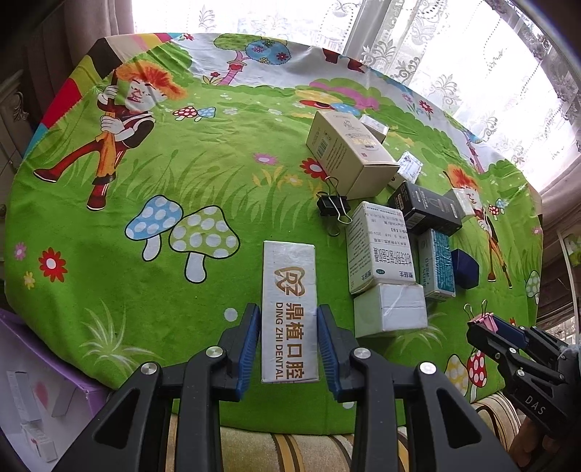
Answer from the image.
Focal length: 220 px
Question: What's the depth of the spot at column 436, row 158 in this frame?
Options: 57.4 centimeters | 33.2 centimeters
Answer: 33.2 centimeters

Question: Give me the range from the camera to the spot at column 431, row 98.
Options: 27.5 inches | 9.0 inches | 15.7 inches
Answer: 15.7 inches

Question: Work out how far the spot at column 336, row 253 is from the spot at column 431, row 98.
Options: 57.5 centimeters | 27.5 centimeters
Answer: 57.5 centimeters

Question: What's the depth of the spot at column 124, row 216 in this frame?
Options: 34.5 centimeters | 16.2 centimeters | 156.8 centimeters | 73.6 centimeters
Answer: 16.2 centimeters

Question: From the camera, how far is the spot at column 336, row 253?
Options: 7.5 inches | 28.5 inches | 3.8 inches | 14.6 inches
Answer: 7.5 inches

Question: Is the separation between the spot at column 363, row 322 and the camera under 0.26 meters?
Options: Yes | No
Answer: Yes

